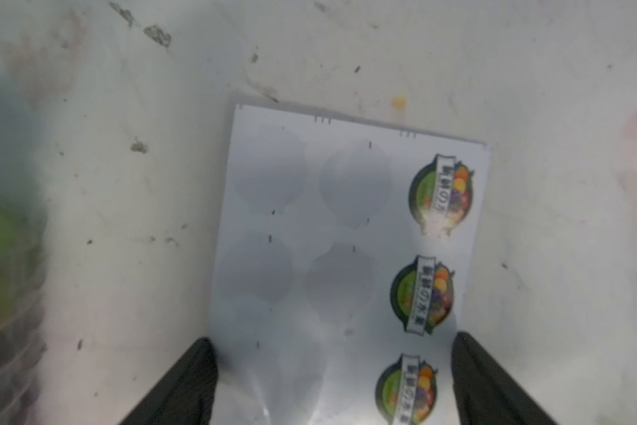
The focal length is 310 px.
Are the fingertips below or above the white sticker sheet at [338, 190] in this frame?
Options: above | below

below

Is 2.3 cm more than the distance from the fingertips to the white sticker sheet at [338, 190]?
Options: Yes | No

No

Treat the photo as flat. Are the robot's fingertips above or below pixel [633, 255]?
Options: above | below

below

